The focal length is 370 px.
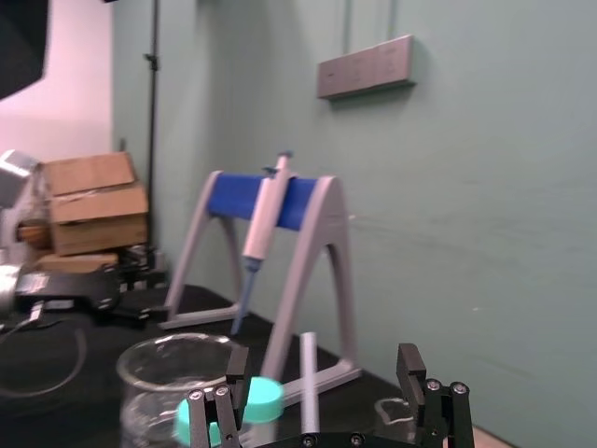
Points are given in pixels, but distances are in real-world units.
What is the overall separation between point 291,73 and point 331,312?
0.671 m

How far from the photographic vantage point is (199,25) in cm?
145.1

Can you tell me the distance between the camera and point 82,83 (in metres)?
2.290

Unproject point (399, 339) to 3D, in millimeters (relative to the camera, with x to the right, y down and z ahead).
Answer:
(213, 239, 801)

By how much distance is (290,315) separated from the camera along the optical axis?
1.370 ft

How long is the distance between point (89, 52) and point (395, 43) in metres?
2.295

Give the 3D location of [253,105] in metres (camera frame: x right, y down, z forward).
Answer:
(-0.159, -0.402, 1.189)

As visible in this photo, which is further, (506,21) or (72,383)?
(506,21)

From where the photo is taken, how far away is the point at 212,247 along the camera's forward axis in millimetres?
1450

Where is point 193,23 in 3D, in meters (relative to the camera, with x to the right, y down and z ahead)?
(-0.443, -0.840, 1.485)

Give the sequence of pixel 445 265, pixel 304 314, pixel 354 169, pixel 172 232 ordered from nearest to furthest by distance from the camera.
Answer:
pixel 445 265 < pixel 354 169 < pixel 304 314 < pixel 172 232

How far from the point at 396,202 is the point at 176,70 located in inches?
51.04

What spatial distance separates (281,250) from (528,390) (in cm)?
68.2

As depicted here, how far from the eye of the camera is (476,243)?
2.204 ft

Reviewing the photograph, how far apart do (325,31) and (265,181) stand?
0.656 meters

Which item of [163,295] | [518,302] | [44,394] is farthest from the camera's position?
[163,295]

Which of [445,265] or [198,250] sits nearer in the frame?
[445,265]

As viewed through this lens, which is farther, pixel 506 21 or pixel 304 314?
pixel 304 314

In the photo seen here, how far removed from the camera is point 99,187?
1.701 m

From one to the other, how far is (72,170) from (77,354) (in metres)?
1.432

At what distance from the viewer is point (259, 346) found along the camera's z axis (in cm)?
58.2

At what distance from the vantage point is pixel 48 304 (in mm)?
381

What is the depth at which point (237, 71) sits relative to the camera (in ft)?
4.099
